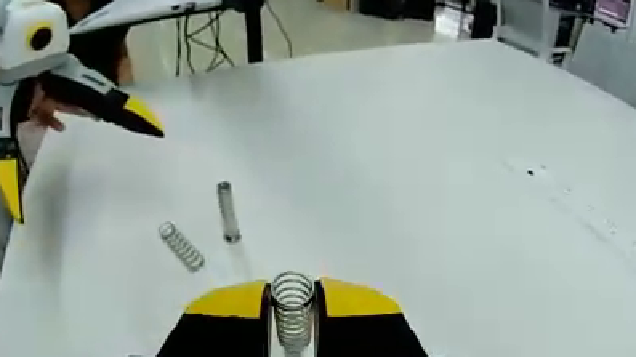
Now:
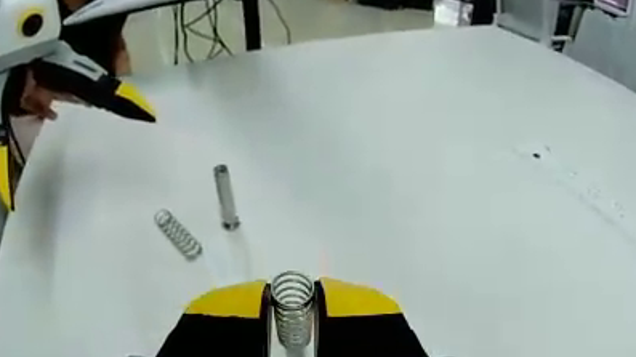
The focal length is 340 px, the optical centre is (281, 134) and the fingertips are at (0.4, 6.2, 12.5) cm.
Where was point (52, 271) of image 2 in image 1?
[59, 282]
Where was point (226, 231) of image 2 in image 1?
[228, 243]
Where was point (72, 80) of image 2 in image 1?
[81, 94]
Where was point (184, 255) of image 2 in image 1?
[187, 266]
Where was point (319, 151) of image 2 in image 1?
[319, 166]
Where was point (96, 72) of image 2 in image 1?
[105, 86]
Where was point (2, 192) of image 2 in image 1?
[11, 205]
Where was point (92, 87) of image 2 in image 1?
[100, 101]
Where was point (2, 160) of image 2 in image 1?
[11, 174]
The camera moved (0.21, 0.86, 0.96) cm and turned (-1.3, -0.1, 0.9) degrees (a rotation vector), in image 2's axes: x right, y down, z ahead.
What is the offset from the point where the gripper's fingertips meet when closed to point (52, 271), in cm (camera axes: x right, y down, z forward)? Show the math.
Same point in image 1: (59, 282)
Lens distortion: too large to triangulate
Depth by eye ≈ 21.9 cm
Right of the camera ≈ -19.1 cm
Down from the camera ≈ 11.5 cm
From the fingertips = (right, down, depth) - fingertips = (-19.1, 11.5, 21.9) - (0.4, 6.2, 12.5) = (-19.5, 5.3, 9.4) cm
Is that point where the fingertips would close? no
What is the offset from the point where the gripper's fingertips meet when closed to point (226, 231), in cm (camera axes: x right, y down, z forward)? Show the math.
Same point in image 1: (228, 243)
Lens distortion: small
Without the rotation = (228, 243) rotated by (1.3, 0.1, -0.9) degrees = (231, 235)
Shift in x = 231 - 226 = 5 px, too small to triangulate
Depth by eye ≈ 26.9 cm
Right of the camera ≈ -4.5 cm
Down from the camera ≈ 8.0 cm
From the fingertips = (right, down, depth) - fingertips = (-4.5, 8.0, 26.9) - (0.4, 6.2, 12.5) = (-4.9, 1.8, 14.4) cm
Is that point where the fingertips would close? no
